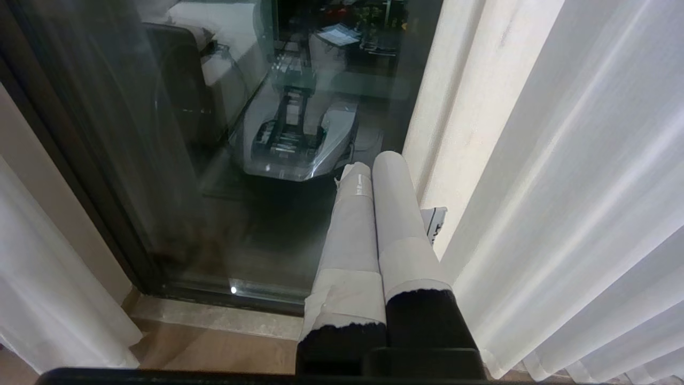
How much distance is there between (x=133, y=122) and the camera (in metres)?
0.737

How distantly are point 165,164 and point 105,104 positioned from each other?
6.79 inches

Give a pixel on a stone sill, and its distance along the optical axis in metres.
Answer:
(214,315), 1.243 metres

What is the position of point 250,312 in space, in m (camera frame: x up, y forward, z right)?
(-0.416, 1.255, -0.328)

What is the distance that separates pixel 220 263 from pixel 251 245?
0.586ft

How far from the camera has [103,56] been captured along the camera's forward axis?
63.4 cm

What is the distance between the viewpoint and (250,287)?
4.062ft

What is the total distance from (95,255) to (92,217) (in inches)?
5.47

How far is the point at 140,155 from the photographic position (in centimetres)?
80.0

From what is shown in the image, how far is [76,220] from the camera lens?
0.960 meters

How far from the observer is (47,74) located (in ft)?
2.236

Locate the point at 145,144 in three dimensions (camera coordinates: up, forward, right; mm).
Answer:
(122, 773, -441)

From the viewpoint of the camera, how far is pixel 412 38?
54.3 centimetres

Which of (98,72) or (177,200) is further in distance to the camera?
(177,200)

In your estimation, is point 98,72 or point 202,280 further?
point 202,280

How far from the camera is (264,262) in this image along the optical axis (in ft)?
3.592

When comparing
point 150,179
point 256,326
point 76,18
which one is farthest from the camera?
point 256,326

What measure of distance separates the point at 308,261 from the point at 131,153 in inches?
21.91
